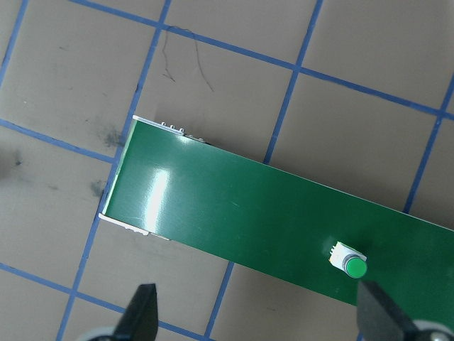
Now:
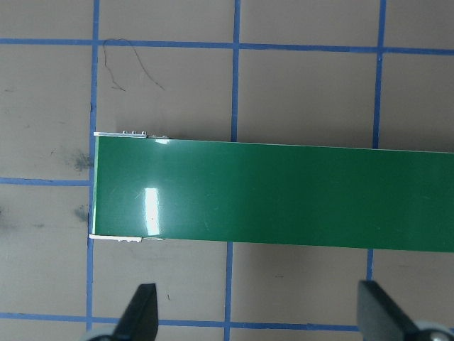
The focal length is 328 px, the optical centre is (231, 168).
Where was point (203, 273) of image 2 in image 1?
[196, 283]
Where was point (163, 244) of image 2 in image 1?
[167, 242]
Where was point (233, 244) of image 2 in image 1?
[234, 264]
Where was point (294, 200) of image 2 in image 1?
[311, 242]
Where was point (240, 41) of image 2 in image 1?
[303, 65]
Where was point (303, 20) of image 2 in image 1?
[371, 62]
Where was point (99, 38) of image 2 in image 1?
[165, 23]
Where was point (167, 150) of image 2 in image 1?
[199, 154]
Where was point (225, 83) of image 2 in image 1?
[274, 102]
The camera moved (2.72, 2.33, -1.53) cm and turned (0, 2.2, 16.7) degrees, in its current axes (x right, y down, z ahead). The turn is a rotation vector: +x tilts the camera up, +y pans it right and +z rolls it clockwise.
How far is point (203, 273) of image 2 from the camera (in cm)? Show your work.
In image 1: (196, 283)
Lens distortion: small
Corrected for the turn = (196, 283) rotated by (0, -2.2, -16.7) degrees = (218, 290)
Shift in y = 290 - 273 = 17 px
Pixels from centre = 290 - 168 = 122 px
Depth = (focal length × move down - pixels from centre × move ahead) / shift = (328 × 2.33 - 122 × (-1.53)) / 17 = (764.24 - (-186.66)) / 17 = 950.9 / 17 = 55.9 cm
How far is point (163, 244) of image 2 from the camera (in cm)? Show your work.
In image 1: (167, 242)
Lens distortion: small
Corrected for the turn = (167, 242) rotated by (0, -2.2, -16.7) degrees = (178, 260)
Shift in y = 260 - 244 = 16 px
Pixels from centre = 260 - 168 = 92 px
Depth = (focal length × move down - pixels from centre × move ahead) / shift = (328 × 2.33 - 92 × (-1.53)) / 16 = (764.24 - (-140.76)) / 16 = 905 / 16 = 56.6 cm
